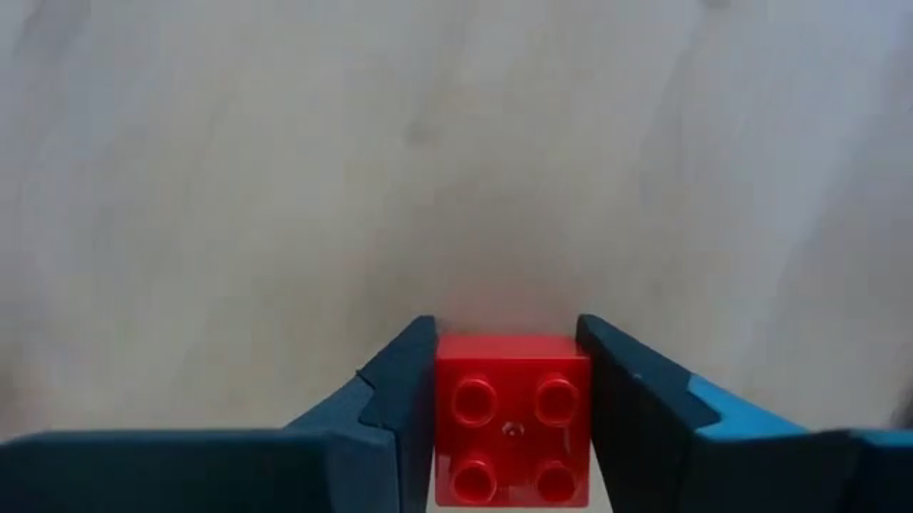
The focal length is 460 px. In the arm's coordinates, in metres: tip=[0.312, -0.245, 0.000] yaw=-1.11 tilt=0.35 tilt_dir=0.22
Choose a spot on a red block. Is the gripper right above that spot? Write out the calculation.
Red block: pixel (511, 379)
Going straight down, the gripper lands at: (503, 341)
Offset right in the picture ≈ -0.001 m
Offset up in the picture ≈ -0.003 m
Picture right, in the arm's axes = (cos(yaw), sin(yaw)) = (cos(-1.11), sin(-1.11)) = (0.445, -0.896)
Picture up, in the arm's axes = (-sin(yaw), cos(yaw)) = (0.896, 0.445)
Move = offset right * picture right + offset up * picture up = -0.001 * (0.445, -0.896) + (-0.003) * (0.896, 0.445) = (-0.003, 0.000) m
Target = tip + move = (0.312, -0.245) + (-0.003, 0.000) = (0.309, -0.245) m
Length of the move = sqrt((-0.003)^2 + 0.000^2) = 0.003 m
Lined up (within 0.02 m)? 0.003 < 0.02, so yes
